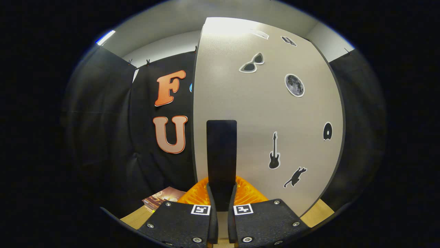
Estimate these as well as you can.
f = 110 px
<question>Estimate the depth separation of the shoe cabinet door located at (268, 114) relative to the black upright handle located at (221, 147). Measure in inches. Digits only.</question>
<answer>1.1</answer>
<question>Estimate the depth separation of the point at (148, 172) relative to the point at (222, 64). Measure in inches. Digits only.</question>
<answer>24.3</answer>
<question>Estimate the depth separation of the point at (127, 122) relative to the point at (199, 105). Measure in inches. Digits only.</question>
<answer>22.7</answer>
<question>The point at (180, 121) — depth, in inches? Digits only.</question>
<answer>28.0</answer>
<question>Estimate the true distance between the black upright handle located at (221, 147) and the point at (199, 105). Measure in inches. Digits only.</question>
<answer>2.9</answer>
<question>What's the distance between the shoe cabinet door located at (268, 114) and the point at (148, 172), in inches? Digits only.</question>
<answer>41.6</answer>
